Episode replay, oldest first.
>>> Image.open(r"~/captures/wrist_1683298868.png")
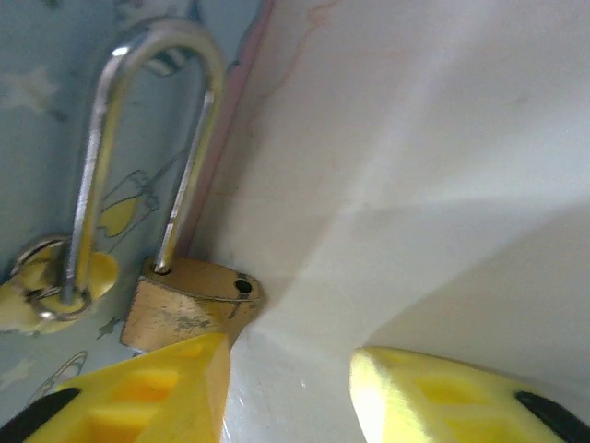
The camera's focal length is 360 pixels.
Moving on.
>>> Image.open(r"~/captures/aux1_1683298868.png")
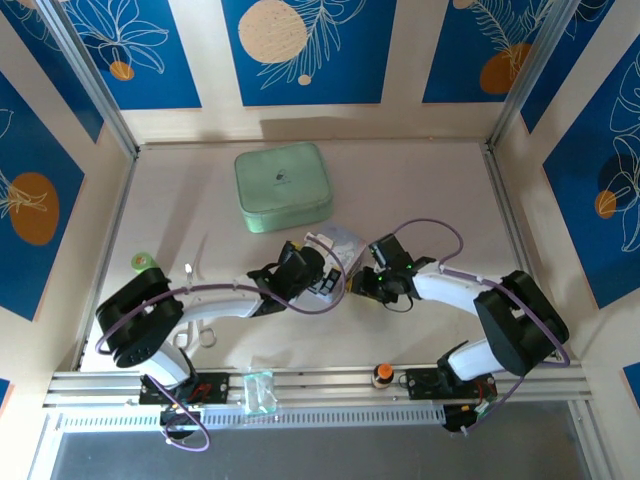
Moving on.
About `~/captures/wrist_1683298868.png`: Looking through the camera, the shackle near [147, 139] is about 7 centimetres away.
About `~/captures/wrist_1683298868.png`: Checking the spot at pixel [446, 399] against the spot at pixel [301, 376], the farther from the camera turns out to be the spot at pixel [301, 376].
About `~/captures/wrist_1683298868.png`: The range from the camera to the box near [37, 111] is 5 centimetres.
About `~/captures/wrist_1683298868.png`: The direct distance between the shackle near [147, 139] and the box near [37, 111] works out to 2 centimetres.
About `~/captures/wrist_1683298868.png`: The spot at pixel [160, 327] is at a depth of 8 centimetres.
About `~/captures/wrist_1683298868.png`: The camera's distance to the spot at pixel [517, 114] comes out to 6 centimetres.
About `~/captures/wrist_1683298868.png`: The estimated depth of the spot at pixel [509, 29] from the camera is 6 centimetres.
